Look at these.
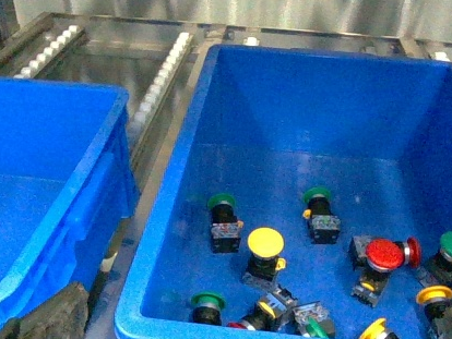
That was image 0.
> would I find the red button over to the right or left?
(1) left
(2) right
(2)
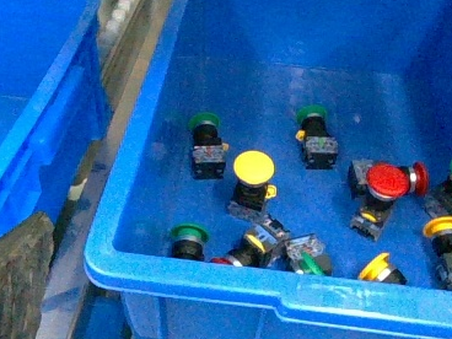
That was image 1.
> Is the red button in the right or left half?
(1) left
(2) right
(2)
